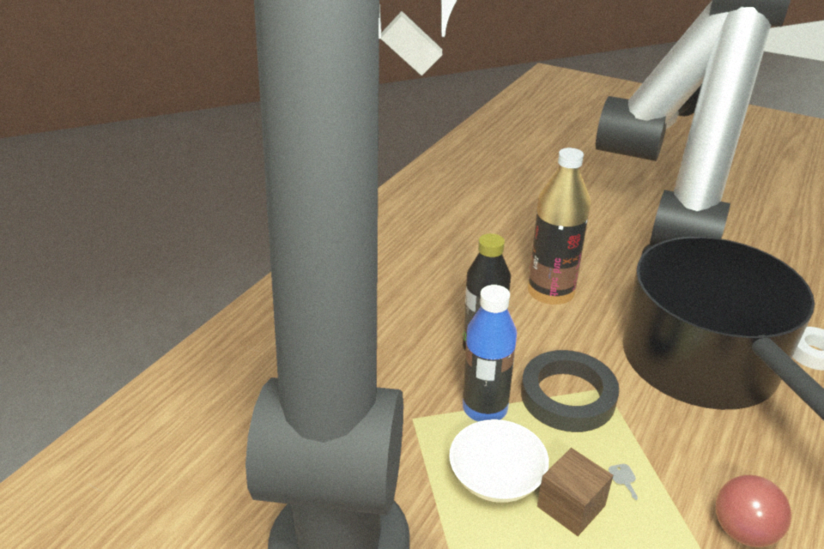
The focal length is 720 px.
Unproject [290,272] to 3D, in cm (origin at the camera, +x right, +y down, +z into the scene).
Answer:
(-8.3, -0.1, 49.4)

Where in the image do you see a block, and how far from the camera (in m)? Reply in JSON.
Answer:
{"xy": [411, 43], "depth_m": 0.914}

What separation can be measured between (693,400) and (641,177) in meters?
0.567

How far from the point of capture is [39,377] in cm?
216.8

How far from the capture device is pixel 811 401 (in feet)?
2.262

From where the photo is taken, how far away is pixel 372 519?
628 millimetres

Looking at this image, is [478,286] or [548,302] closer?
[478,286]

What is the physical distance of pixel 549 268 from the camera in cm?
97.5

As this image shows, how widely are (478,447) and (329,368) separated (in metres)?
0.321

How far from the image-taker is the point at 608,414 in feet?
2.701

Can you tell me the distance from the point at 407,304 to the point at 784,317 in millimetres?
484

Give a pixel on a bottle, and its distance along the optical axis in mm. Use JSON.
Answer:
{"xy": [489, 357], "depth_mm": 771}

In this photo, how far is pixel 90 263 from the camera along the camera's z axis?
2.640 m

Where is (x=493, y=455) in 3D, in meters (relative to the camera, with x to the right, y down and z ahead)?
(0.089, 0.198, 0.789)

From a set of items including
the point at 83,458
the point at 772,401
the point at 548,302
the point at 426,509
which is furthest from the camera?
the point at 548,302

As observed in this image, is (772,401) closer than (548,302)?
Yes

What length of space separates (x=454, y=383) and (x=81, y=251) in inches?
88.30

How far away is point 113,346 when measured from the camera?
227.9cm

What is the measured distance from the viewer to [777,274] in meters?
0.903
